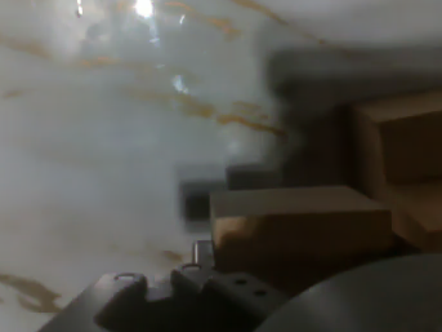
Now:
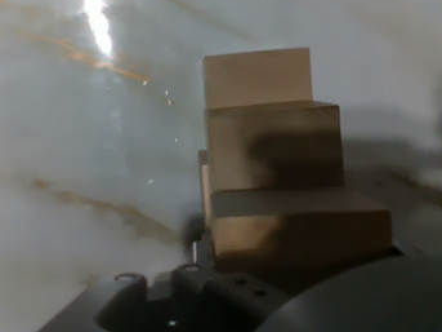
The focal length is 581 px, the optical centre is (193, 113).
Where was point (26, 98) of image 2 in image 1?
[145, 164]
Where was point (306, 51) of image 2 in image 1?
out of view
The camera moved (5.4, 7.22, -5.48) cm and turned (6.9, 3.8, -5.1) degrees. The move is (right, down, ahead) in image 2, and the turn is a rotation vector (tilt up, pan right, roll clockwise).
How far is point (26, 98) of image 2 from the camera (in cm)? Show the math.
Same point in image 1: (145, 164)
Lens distortion: small
Without the rotation = (145, 164) rotated by (-6.9, -3.8, 5.1) degrees = (97, 230)
Shift in y = 230 - 98 = 132 px
Pixels from centre = 230 - 113 = 117 px
Depth = (focal length * move down - pixels from centre * move ahead) / shift = (581 * 7.22 - 117 * (-5.48)) / 132 = (4194.82 - (-641.16)) / 132 = 4835.98 / 132 = 36.6 cm
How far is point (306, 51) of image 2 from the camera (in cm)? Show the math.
Same point in image 1: out of view, so can't triangulate
Estimated depth: about 31.3 cm
